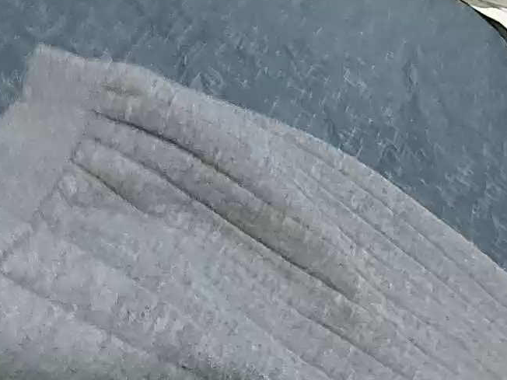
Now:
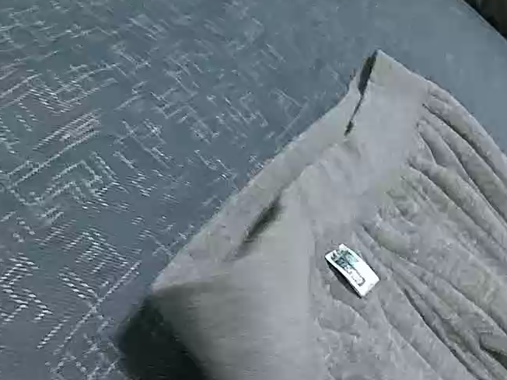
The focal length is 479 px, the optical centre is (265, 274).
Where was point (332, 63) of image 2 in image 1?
out of view
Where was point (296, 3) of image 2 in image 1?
out of view
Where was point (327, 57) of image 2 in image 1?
out of view
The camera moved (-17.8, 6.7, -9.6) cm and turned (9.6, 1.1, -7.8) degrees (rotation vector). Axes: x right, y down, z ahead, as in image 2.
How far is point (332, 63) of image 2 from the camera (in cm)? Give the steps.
Match in image 1: out of view, so can't triangulate
Estimated depth: about 31.5 cm
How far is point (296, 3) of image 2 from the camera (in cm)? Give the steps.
Match in image 1: out of view, so can't triangulate
Estimated depth: about 33.9 cm
